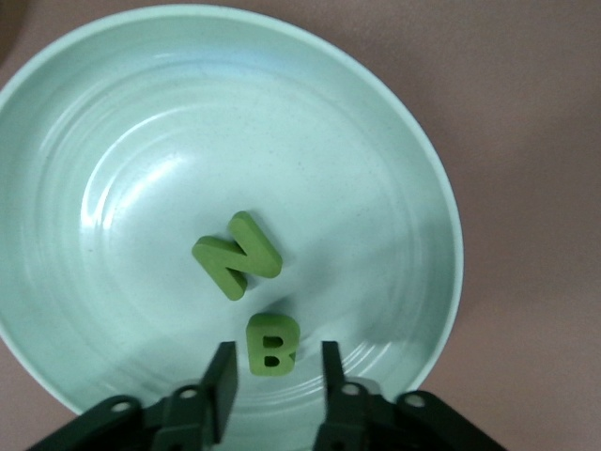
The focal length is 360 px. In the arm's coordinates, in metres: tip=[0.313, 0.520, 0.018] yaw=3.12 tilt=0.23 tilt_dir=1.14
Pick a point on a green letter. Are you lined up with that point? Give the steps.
Green letter: at (272, 334)
Where the gripper would land: (280, 351)
Gap right in the image ≈ -0.003 m
Gap up in the image ≈ 0.011 m
Image right, in the arm's axes = (cos(yaw), sin(yaw)) = (cos(3.12), sin(3.12)) = (-1.000, 0.022)
Image up, in the arm's axes = (-sin(yaw), cos(yaw)) = (-0.022, -1.000)
Move = gap right * image right + gap up * image up = -0.003 * (-1.000, 0.022) + 0.011 * (-0.022, -1.000) = (0.003, -0.011) m
New position = tip + move = (0.313, 0.520) + (0.003, -0.011) = (0.316, 0.509) m
Distance to move = sqrt(0.003^2 + (-0.011)^2) = 0.011 m
Lined up (within 0.02 m)? 0.011 < 0.02, so yes
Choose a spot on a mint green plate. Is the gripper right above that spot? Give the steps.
Mint green plate: at (161, 121)
Where the gripper would land: (280, 351)
Gap right in the image ≈ -0.046 m
Gap up in the image ≈ 0.104 m
Image right, in the arm's axes = (cos(yaw), sin(yaw)) = (cos(3.12), sin(3.12)) = (-1.000, 0.022)
Image up, in the arm's axes = (-sin(yaw), cos(yaw)) = (-0.022, -1.000)
Move = gap right * image right + gap up * image up = -0.046 * (-1.000, 0.022) + 0.104 * (-0.022, -1.000) = (0.044, -0.105) m
New position = tip + move = (0.313, 0.520) + (0.044, -0.105) = (0.357, 0.415) m
Distance to move = sqrt(0.044^2 + (-0.105)^2) = 0.114 m
Lined up (within 0.02 m)? 0.114 >= 0.02, so no
